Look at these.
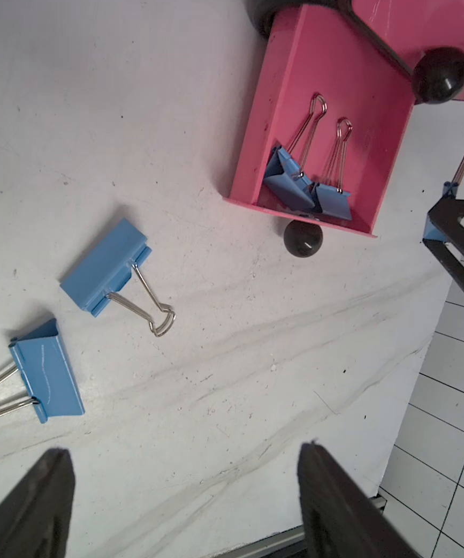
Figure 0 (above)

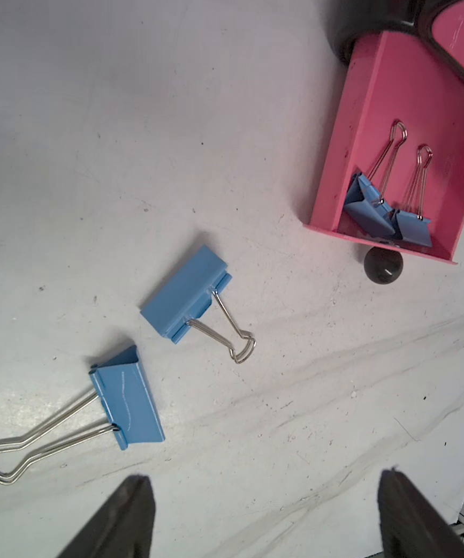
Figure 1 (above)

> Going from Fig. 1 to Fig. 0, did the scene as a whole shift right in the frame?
no
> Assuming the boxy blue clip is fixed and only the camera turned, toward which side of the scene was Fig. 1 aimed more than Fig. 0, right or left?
left
